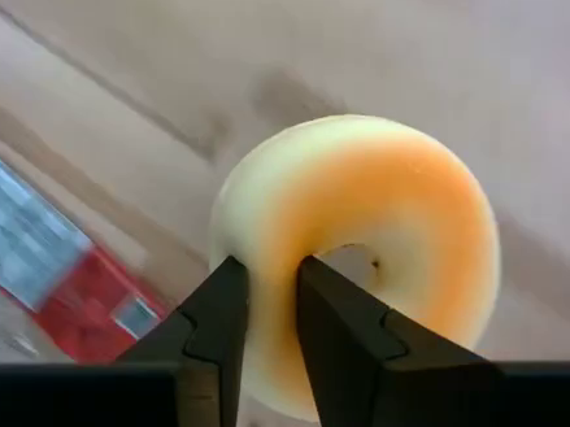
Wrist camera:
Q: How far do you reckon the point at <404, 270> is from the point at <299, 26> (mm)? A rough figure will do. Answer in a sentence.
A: The direct distance between the point at <404, 270> and the point at <299, 26> works out to 98 millimeters.
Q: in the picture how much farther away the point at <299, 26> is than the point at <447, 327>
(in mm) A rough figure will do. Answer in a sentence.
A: Compared with the point at <447, 327>, the point at <299, 26> is farther from the lens by 37 millimeters.
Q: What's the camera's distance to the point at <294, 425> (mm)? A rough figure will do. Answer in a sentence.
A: In this image, the depth of the point at <294, 425> is roughly 172 millimeters.
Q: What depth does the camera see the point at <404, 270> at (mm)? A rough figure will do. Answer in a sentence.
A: Relative to the camera, the point at <404, 270> sits at a depth of 120 millimeters.
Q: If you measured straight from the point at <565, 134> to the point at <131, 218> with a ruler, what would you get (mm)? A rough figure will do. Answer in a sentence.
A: The Euclidean distance from the point at <565, 134> to the point at <131, 218> measures 163 millimeters.
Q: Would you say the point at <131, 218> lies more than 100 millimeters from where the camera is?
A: yep
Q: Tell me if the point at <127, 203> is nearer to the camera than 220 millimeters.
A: yep
